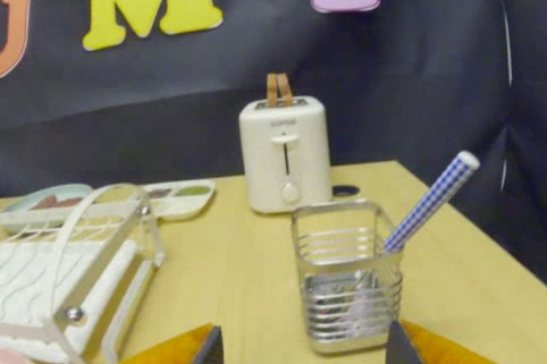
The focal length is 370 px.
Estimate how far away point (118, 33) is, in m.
0.71
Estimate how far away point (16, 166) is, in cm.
74.2
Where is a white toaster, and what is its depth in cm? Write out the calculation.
Position in the image: (282, 129)
Edges: (243, 158), (328, 150)
Size in the image = sqrt((328 - 243)**2 + (158 - 150)**2) = 85 px
True size ~ 11.9 cm
Depth = focal length * true size / size in the image = 370 * 11.9 / 85 = 51.8 cm
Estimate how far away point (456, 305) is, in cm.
28.1
